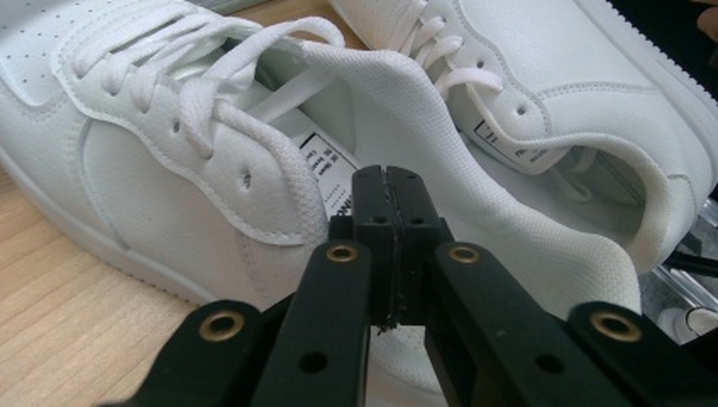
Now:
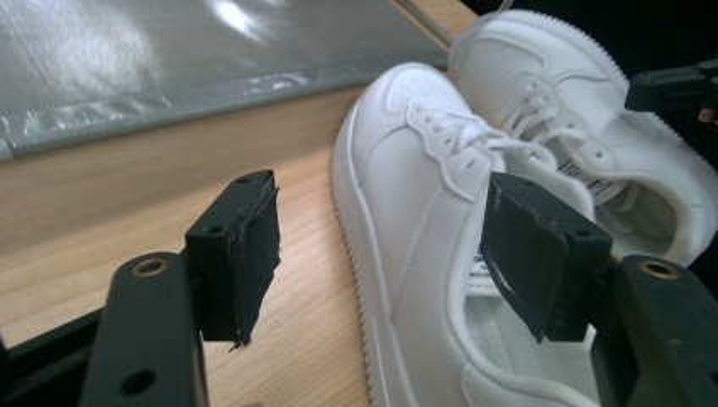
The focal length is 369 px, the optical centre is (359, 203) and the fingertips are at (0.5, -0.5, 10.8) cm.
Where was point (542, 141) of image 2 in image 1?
[443, 91]
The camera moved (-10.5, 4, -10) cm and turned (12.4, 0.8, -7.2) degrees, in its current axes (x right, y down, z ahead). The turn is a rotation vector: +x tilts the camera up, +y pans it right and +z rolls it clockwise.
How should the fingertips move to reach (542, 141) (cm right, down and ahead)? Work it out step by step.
In image 1: (443, 91)
Lens distortion: small
Without the rotation = (443, 91) rotated by (-12.4, -0.8, 7.2) degrees = (442, 185)
Shift in x = 442 − 542 = -100 px
Pixels from centre = 442 − 359 = 83 px
Depth = (focal length × move right − pixels from centre × move ahead) / shift = (369 × (-10.5) − 83 × (-10)) / (-100) = (-3874.5 − (-830)) / (-100) = -3044.5 / (-100) = 30.4 cm
Right of the camera ≈ 15.2 cm
Down from the camera ≈ -5.2 cm
From the fingertips = (right, down, depth) − fingertips = (15.2, -5.2, 30.4) − (0.5, -0.5, 10.8) = (14.7, -4.7, 19.6) cm
Between the fingers? no
